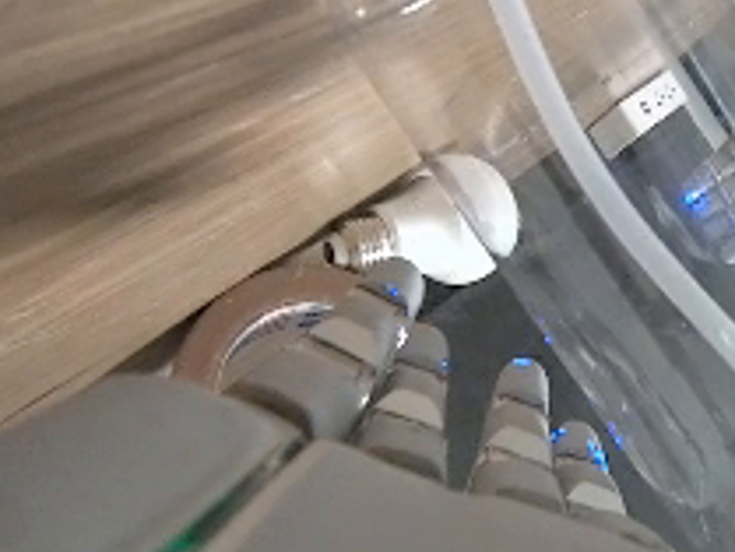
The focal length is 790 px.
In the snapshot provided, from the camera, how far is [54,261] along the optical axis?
0.656ft

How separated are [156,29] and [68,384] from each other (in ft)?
0.66

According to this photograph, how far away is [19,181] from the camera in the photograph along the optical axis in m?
0.16

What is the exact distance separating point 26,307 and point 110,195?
0.148 ft

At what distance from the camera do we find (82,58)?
0.438ft

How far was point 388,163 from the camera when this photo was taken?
0.34 metres

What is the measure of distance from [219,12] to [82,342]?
15.9 cm

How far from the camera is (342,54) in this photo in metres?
0.20

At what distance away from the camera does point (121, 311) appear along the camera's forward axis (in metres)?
0.28

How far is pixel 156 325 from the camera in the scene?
12.79 inches

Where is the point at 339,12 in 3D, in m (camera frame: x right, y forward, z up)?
(-0.003, 0.165, 0.048)

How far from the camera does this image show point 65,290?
222 mm

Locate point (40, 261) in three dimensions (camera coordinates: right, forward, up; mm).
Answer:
(-65, 193, 2)

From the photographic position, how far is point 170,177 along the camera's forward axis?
0.20 metres

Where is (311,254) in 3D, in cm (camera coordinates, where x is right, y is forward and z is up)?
(-2.1, 38.8, 0.9)
